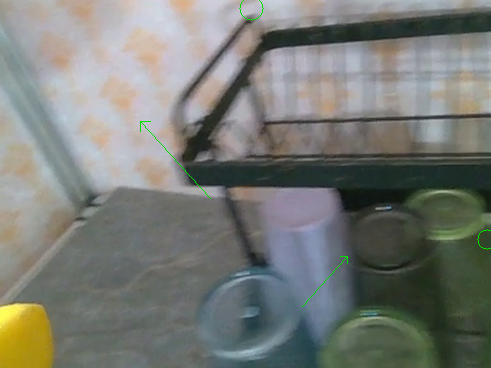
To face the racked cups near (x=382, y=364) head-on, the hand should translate 4.3 centimeters to the right and 15.8 centimeters down.
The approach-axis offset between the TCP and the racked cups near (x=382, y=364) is 12.5 centimeters.
